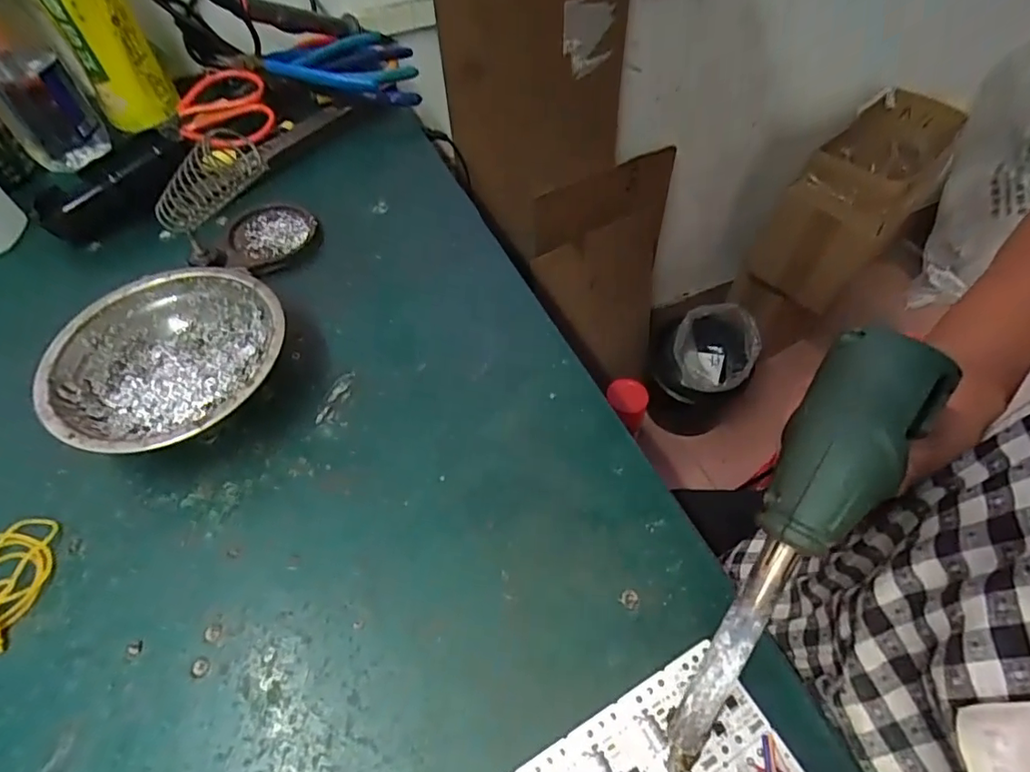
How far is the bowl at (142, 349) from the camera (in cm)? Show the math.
Opposite edges: (39, 421), (279, 300)
True size ≈ 15.6 cm
Size in the image = √((279 − 39)² + (421 − 300)²) = 269 px
Focal length ≈ 550 px
Distance = focal length × true size / size in the image = 550 × 15.6 / 269 = 31.9 cm
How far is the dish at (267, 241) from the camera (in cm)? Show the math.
Opposite edges: (227, 245), (318, 221)
True size ≈ 7.0 cm
Size in the image = √((318 − 227)² + (245 − 221)²) = 94 px
Distance = focal length × true size / size in the image = 550 × 7.0 / 94 = 41.0 cm
